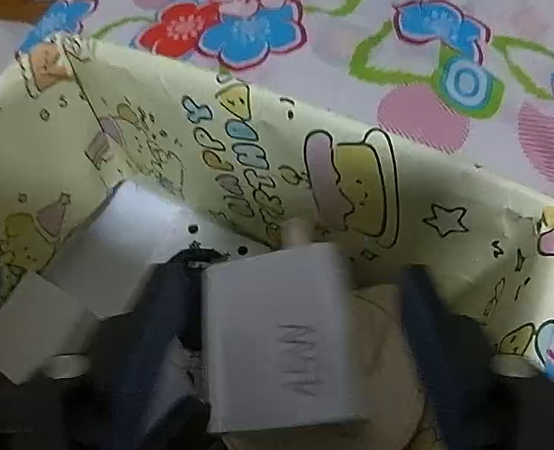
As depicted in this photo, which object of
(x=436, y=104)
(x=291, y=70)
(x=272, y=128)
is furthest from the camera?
(x=291, y=70)

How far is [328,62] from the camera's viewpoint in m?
0.28

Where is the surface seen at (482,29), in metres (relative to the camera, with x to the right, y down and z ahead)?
(0.147, -0.135, 0.288)

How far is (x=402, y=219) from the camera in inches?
5.43

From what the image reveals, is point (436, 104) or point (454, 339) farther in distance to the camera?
point (436, 104)

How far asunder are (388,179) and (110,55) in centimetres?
10.4

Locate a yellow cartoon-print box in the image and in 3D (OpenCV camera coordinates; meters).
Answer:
(216, 123), at (-0.019, -0.032, 0.146)

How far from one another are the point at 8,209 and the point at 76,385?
4.88 inches

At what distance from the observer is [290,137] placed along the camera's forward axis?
5.38 inches

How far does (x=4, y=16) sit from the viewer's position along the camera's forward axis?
2.188 feet

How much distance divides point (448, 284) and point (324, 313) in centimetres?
4.7

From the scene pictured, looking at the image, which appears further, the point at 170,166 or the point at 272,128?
the point at 170,166

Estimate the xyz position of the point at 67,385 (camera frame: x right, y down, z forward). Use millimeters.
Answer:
(-36, 29, 73)

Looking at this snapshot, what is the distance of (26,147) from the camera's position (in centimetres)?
16.6

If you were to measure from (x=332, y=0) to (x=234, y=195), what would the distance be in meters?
0.21

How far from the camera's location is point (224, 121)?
144mm

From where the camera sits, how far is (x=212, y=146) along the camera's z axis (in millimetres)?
156

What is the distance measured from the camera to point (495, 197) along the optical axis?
116 millimetres
